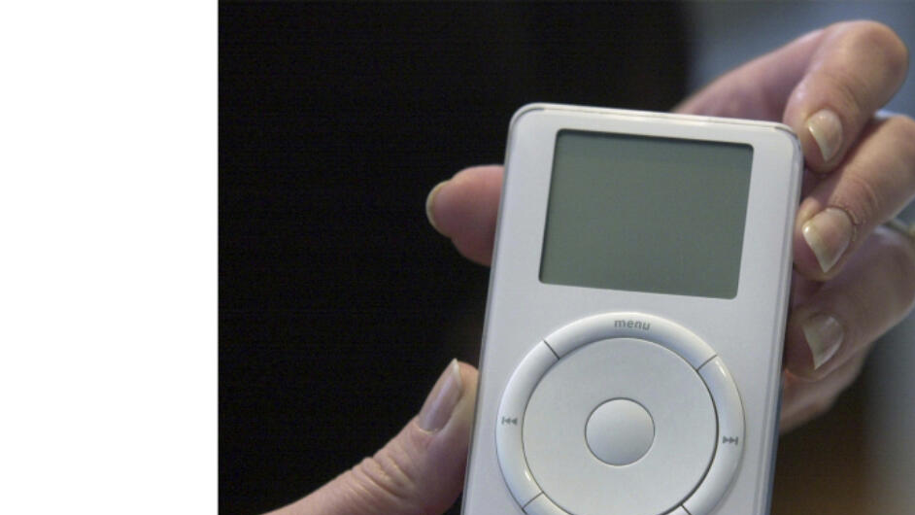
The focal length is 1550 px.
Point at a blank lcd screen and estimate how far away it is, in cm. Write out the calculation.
Position in the image: (646, 214)
Endpoints: (548, 209), (743, 219)
Span in the image = √((743 − 548)² + (219 − 209)²) = 195 px
Physical span ≈ 4.1 cm
Depth = focal length × physical span / span in the image = 1550 × 4.1 / 195 = 32.6 cm
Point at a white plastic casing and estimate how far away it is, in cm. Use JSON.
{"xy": [710, 326], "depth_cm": 32.0}
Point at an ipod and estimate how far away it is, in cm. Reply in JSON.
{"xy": [630, 358], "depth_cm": 32.0}
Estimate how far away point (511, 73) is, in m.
0.376
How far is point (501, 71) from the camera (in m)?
0.376
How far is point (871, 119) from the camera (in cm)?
36.4
